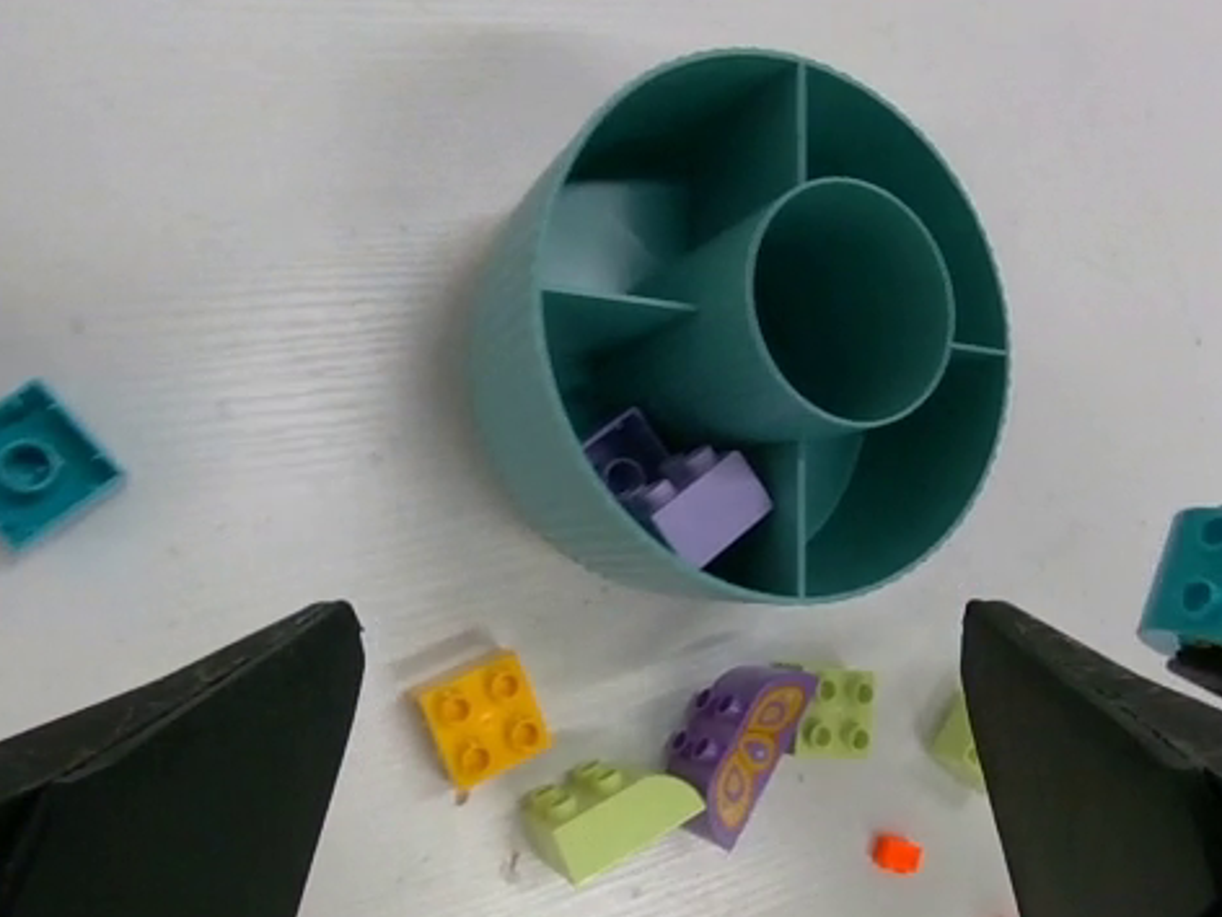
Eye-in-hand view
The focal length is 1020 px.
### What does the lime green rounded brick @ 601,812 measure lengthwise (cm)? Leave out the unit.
4.6

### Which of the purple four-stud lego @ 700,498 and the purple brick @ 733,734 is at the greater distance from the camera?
purple brick

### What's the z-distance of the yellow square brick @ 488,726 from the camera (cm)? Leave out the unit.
30.0

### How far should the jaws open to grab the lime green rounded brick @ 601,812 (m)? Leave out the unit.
0.032

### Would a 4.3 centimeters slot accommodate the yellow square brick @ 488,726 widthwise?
yes

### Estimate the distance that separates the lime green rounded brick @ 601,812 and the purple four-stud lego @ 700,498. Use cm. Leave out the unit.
10.4

